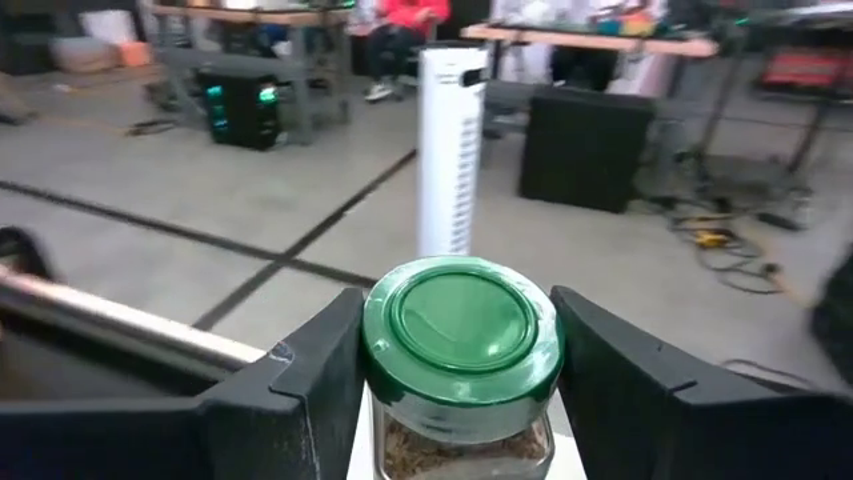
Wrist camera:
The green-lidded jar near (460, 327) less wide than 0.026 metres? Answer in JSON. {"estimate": false}
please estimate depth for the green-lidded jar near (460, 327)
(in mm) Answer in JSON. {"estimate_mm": 90}
